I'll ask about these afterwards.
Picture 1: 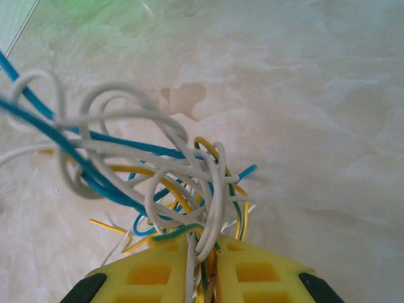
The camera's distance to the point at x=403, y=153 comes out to 0.10 metres.
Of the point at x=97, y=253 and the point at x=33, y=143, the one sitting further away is the point at x=33, y=143.
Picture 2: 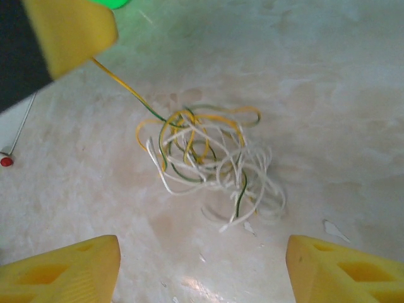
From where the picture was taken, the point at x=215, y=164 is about 0.20 metres away.
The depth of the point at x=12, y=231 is 0.35 metres.
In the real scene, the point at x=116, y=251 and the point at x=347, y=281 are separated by 0.07 metres, point to point.
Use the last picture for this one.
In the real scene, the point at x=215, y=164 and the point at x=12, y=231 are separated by 0.33 metres, point to point.
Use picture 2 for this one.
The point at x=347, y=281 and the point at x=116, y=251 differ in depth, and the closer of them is the point at x=347, y=281.
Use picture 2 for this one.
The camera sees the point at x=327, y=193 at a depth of 0.15 metres.
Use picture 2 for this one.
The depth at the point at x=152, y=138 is 0.25 metres.
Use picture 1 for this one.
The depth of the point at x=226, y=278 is 0.06 metres.
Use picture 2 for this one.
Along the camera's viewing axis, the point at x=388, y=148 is 0.14 metres out.
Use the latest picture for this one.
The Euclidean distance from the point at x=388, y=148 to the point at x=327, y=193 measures 0.04 metres.
